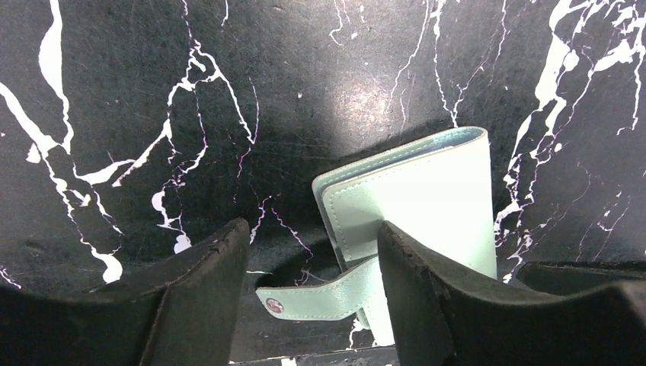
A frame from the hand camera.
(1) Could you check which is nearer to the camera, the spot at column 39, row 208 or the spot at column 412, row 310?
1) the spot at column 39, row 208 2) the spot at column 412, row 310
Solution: 2)
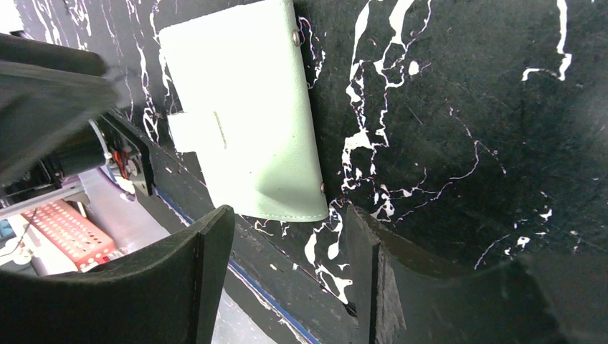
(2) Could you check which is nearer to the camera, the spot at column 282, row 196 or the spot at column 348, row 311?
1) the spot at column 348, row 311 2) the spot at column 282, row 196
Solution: 2)
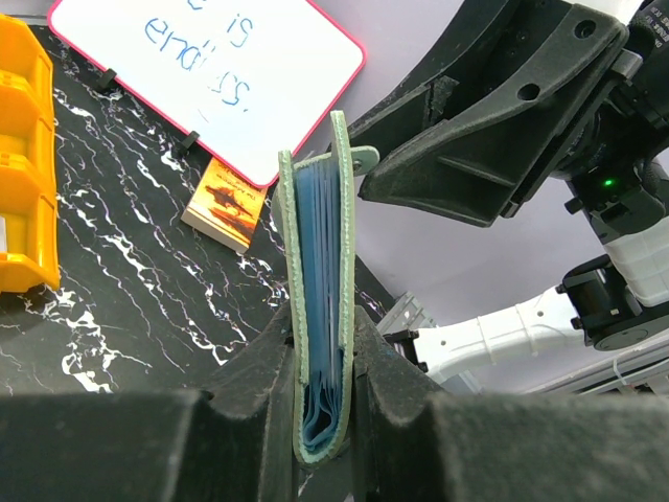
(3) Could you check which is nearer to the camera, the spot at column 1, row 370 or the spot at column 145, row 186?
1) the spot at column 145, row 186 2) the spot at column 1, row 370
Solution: 2)
